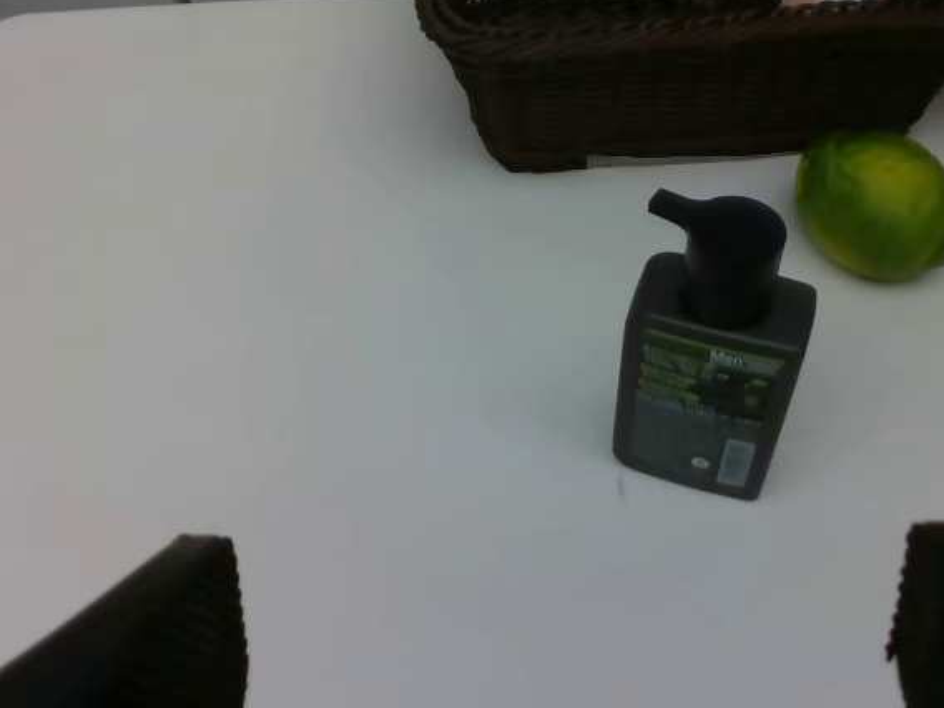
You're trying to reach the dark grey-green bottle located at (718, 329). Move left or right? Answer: right
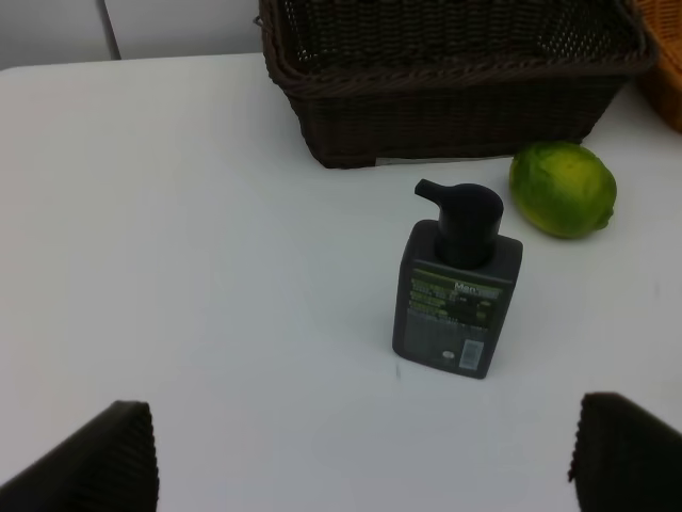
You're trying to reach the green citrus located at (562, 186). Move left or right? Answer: right
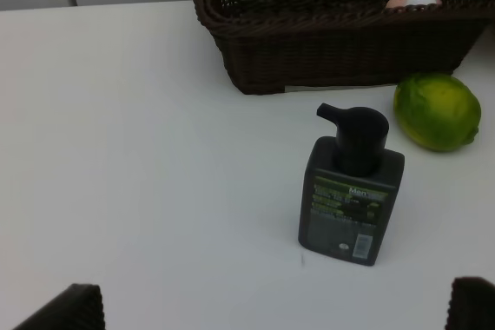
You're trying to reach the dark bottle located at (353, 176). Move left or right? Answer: right
